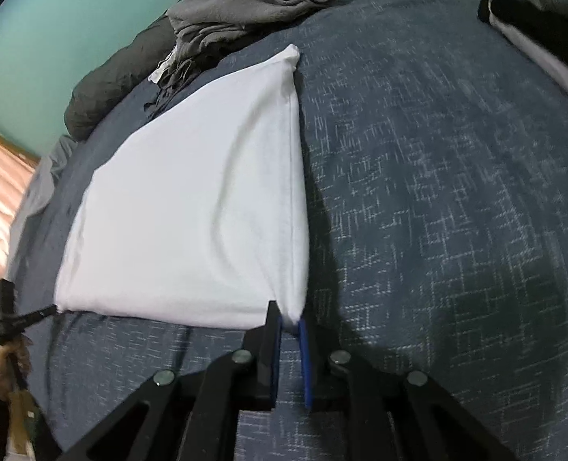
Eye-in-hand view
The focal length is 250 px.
What's the range from the camera to the spot at x=110, y=188?
11.4 in
Is the spot at x=129, y=208 further back in the scene than the spot at x=301, y=259? Return a boolean.
true
Quick one: the spot at x=200, y=79 or the spot at x=172, y=302, which is farther out from the camera?
the spot at x=200, y=79
how far is the spot at x=110, y=188 from the spot at x=129, y=208 in real life
3.9 in
Does the camera see the spot at x=362, y=135 at a greater distance than the spot at x=120, y=346? Return a boolean.
false
